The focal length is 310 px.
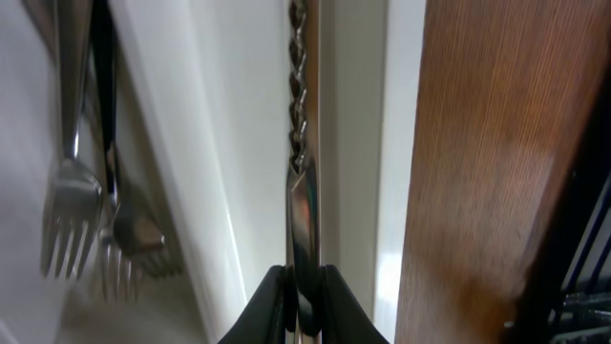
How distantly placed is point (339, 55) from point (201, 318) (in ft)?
0.669

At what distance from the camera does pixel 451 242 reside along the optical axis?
245mm

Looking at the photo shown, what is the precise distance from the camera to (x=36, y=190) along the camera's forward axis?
0.175 m

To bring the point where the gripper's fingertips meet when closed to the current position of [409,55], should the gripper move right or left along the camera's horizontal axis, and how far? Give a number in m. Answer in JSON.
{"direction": "right", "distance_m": 0.043}

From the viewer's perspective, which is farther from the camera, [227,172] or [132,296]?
[132,296]

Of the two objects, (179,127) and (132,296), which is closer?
(179,127)

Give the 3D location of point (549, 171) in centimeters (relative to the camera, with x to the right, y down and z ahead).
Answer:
(18.1, -0.1, 22.9)

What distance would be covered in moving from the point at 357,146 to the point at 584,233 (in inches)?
8.06

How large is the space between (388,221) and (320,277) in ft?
0.276

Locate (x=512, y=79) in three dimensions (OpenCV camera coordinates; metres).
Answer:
(0.131, -0.059, 0.195)

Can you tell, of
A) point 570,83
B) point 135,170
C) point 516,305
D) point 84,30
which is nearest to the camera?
point 84,30

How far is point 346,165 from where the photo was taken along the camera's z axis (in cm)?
19.0

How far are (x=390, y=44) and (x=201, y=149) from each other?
116 millimetres

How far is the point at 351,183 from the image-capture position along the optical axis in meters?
0.192

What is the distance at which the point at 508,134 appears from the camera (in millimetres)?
211

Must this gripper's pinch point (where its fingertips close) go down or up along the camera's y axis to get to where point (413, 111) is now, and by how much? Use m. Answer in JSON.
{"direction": "up", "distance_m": 0.061}

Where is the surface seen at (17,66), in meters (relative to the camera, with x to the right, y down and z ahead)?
(-0.141, -0.052, 0.150)

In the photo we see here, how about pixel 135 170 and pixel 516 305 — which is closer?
pixel 135 170

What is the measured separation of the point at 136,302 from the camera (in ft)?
0.701

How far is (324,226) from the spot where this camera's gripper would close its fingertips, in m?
0.118

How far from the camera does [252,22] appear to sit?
15.7 centimetres

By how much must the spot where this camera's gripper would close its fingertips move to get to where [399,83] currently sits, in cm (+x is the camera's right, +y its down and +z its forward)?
(4.0, -7.1, 3.6)

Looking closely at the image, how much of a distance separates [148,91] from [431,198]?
194mm

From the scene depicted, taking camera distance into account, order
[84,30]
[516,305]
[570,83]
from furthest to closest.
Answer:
1. [516,305]
2. [570,83]
3. [84,30]

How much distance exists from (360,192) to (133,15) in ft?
0.485

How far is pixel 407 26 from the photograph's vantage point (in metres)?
0.122

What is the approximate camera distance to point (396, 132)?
140 mm
